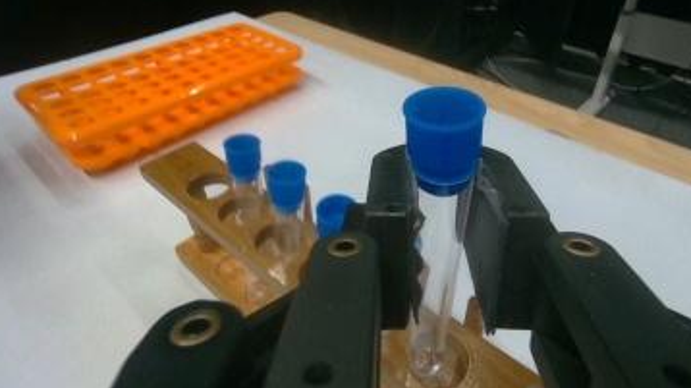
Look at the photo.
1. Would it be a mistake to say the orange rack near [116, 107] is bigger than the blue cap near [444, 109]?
no
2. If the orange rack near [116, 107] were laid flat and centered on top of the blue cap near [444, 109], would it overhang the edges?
yes
